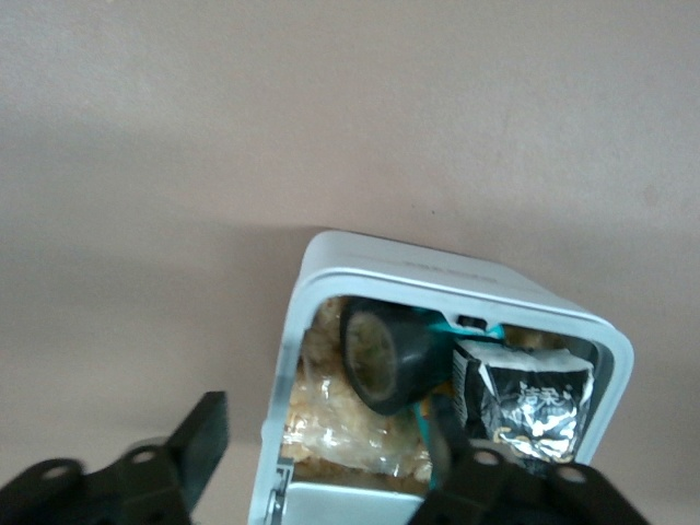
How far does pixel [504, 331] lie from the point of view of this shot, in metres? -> 0.182 metres
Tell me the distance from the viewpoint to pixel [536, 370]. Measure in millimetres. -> 165 millimetres
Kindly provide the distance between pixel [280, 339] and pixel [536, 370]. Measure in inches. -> 7.0 inches
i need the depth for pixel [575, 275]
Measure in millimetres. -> 296 millimetres
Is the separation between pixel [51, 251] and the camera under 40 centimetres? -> yes
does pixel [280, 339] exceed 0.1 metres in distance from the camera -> yes
